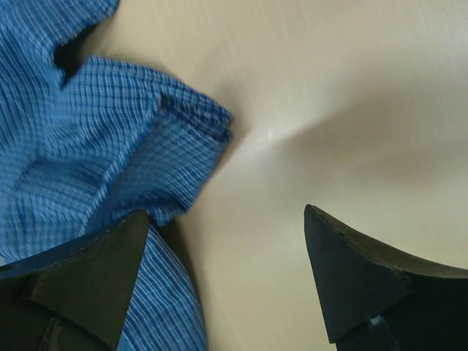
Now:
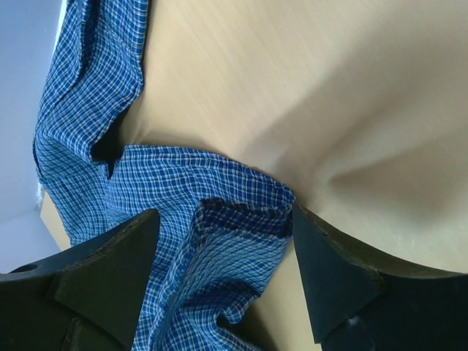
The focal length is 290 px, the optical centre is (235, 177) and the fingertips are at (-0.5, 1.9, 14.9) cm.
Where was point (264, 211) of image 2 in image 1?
[207, 117]
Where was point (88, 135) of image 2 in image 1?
[54, 35]
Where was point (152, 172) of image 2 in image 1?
[110, 85]
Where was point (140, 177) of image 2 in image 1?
[97, 89]
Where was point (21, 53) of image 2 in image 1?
out of view
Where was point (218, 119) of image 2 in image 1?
[180, 48]
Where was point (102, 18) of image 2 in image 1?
out of view
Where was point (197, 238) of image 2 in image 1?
[152, 119]
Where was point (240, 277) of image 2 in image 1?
[172, 189]
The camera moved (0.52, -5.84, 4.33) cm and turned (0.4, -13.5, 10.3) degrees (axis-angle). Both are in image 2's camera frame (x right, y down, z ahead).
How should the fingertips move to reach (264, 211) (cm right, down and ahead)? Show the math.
Match in image 1: (207, 117)
Lens distortion: small
Without the rotation = (207, 117) rotated by (-0.4, 13.5, -10.3) degrees = (265, 119)
Disparity in y = 119 - 211 = -92 px
Pixels from centre = 119 - 177 = -58 px
Depth = (focal length * move down - pixels from centre * move ahead) / disparity = (290 * (-5.84) - (-58) * 4.33) / (-92) = (-1693.6 - (-251.14)) / (-92) = -1442.46 / (-92) = 15.7 cm
Right of the camera = (x - centre x) * depth / focal length = (264 - 235) * 15.7 / 290 = 1.6 cm
Down from the camera = (y - centre y) * depth / focal length = (211 - 177) * 15.7 / 290 = 1.8 cm
From the fingertips = (right, down, depth) - fingertips = (1.6, 1.8, 15.7) - (-0.5, 1.9, 14.9) = (2.1, -0.1, 0.8) cm
Between the fingers? maybe
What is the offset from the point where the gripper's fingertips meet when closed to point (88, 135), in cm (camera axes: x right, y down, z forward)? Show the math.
Match in image 1: (54, 35)
Lens distortion: small
Without the rotation = (54, 35) rotated by (-0.4, 13.5, -10.3) degrees = (119, 78)
Disparity in y = 78 - 135 = -57 px
Pixels from centre = 78 - 177 = -99 px
Depth = (focal length * move down - pixels from centre * move ahead) / disparity = (290 * (-5.84) - (-99) * 4.33) / (-57) = (-1693.6 - (-428.67)) / (-57) = -1264.93 / (-57) = 22.2 cm
Right of the camera = (x - centre x) * depth / focal length = (88 - 235) * 22.2 / 290 = -11.3 cm
Down from the camera = (y - centre y) * depth / focal length = (135 - 177) * 22.2 / 290 = -3.2 cm
From the fingertips = (right, down, depth) - fingertips = (-11.3, -3.2, 22.2) - (-0.5, 1.9, 14.9) = (-10.8, -5.1, 7.3) cm
Between the fingers? no
